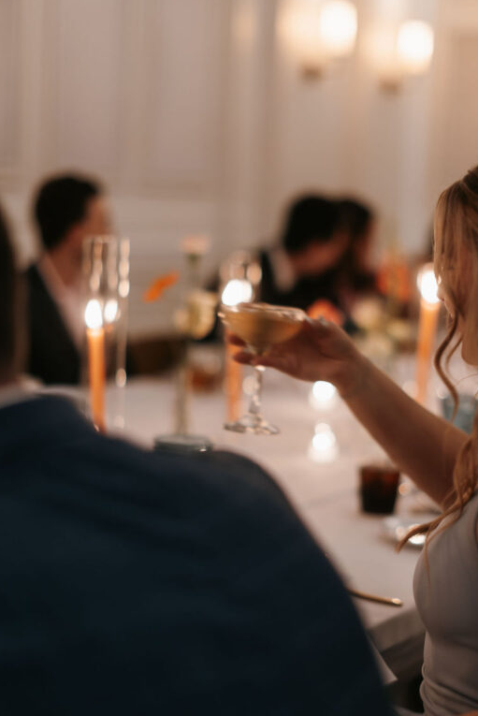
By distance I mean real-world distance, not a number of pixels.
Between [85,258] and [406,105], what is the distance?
5020 mm

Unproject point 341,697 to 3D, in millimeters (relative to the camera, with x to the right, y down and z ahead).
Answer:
(66, 216, 680)

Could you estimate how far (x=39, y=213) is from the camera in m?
3.61

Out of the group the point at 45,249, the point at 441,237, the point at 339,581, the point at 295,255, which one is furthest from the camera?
the point at 295,255

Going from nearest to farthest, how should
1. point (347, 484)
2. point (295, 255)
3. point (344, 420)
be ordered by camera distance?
1. point (347, 484)
2. point (344, 420)
3. point (295, 255)

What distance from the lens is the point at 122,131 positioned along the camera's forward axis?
16.9ft

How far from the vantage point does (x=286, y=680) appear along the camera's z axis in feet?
2.15

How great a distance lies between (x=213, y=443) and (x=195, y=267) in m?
0.49

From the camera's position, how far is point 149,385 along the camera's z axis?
11.5 feet

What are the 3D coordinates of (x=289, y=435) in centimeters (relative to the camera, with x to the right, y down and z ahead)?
(13, 20, 279)

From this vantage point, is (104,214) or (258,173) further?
(258,173)

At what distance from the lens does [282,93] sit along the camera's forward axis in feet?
19.1

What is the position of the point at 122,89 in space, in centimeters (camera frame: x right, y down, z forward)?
(-55, -126, 513)

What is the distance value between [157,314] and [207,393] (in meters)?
2.14

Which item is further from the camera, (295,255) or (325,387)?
(295,255)

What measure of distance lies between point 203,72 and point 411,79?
1.74 m

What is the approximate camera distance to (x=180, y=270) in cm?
537

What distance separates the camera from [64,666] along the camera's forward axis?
575 mm

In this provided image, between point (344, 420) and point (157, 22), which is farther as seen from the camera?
point (157, 22)

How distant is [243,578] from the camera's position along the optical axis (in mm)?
671

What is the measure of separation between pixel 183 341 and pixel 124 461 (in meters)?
1.79

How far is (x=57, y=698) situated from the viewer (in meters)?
0.57

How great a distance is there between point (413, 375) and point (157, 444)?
6.36ft
